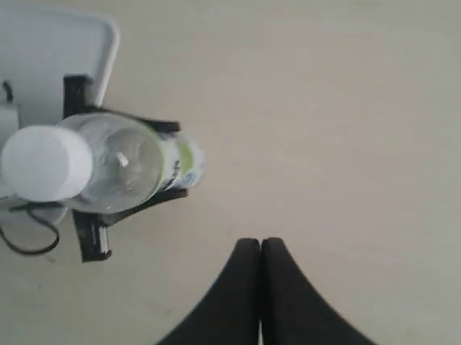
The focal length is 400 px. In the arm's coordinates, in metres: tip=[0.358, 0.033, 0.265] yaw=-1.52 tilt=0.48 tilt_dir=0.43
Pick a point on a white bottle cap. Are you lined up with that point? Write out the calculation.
White bottle cap: pixel (45, 159)
Spot straight below the gripper: (305, 216)
Offset right in the picture ≈ -0.119 m
Offset up in the picture ≈ 0.037 m
Picture right, in the arm's axes = (cos(yaw), sin(yaw)) = (cos(-1.52), sin(-1.52)) = (0.051, -0.999)
Picture up, in the arm's axes = (-sin(yaw), cos(yaw)) = (0.999, 0.051)
Move = offset right × picture right + offset up × picture up = -0.119 × (0.051, -0.999) + 0.037 × (0.999, 0.051) = (0.031, 0.121) m
Goal = tip + move = (0.358, 0.033) + (0.031, 0.121) = (0.389, 0.154) m
Distance to move = √(0.031² + 0.121²) = 0.125 m
Lined up (within 0.02 m)? 0.125 ≥ 0.02, so no
